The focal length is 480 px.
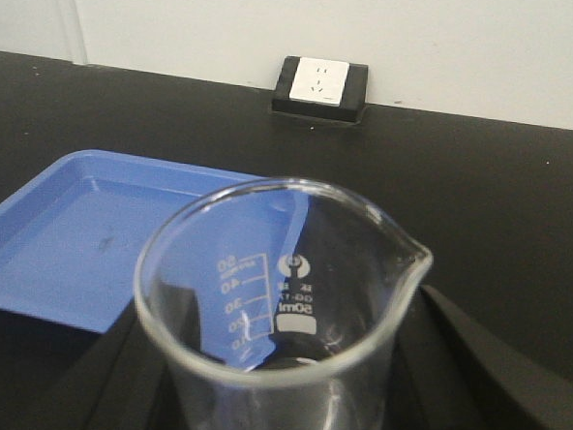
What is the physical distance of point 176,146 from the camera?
2.280 ft

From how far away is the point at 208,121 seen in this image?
2.509ft

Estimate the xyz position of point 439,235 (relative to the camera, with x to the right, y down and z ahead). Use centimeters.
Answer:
(17.5, 2.4, 55.0)

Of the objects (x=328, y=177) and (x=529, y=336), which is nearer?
(x=529, y=336)

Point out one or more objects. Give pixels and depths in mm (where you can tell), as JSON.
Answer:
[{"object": "black bench", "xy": [497, 200], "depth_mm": 609}, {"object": "small clear glass beaker", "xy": [280, 308]}]

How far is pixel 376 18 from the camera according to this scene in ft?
2.51

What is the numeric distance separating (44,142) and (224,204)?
0.68 m

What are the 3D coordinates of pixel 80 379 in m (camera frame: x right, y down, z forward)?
(-0.034, 0.027, 0.081)

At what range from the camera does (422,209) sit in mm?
590

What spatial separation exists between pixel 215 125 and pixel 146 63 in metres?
0.28

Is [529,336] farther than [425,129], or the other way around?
[425,129]

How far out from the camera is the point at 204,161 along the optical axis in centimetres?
66.5

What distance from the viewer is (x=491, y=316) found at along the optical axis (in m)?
0.46

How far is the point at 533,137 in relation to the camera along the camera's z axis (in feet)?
2.47

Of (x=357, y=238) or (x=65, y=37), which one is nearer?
(x=357, y=238)

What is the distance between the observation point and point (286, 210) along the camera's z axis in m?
0.12

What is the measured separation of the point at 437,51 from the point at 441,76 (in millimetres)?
42

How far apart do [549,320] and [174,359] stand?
0.46 meters
